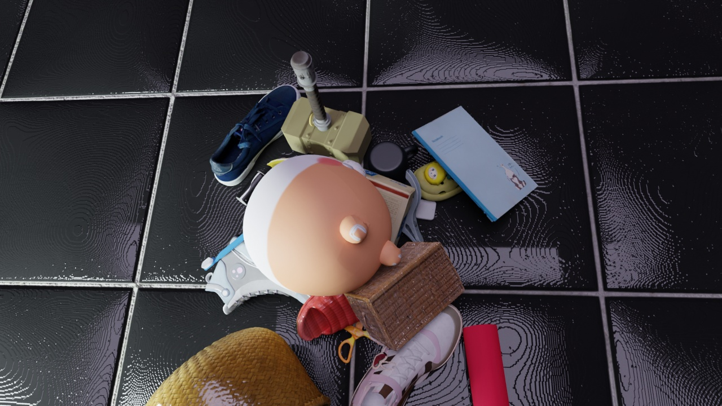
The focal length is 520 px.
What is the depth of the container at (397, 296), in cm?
98.2
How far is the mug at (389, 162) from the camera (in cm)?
114.9
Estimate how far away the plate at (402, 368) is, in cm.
102.6
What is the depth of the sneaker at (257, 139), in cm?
120.9
